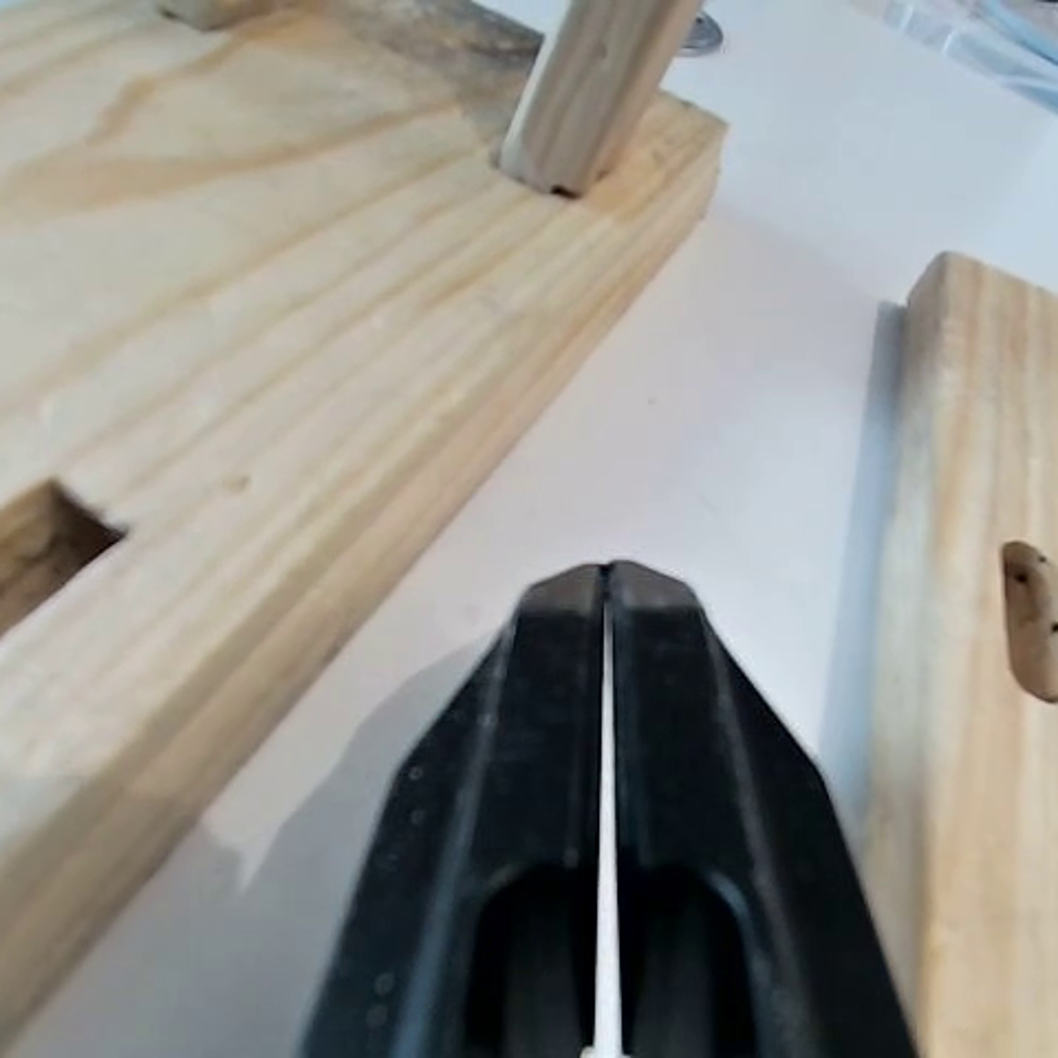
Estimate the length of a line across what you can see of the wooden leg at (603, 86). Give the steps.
Real size: about 2.2 cm
Edges: (540, 54), (644, 108)
Apparent size = sqrt((644 - 540)^2 + (108 - 54)^2) = 117 px
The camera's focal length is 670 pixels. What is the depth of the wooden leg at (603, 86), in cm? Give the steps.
Distance = focal length * real size / apparent size = 670 * 2.2 / 117 = 12.6 cm
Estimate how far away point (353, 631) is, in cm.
10.7
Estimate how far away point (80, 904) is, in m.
0.07
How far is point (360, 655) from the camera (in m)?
0.11
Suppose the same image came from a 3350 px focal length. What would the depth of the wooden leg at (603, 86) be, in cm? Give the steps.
Distance = focal length * real size / apparent size = 3350 * 2.2 / 117 = 63.0 cm
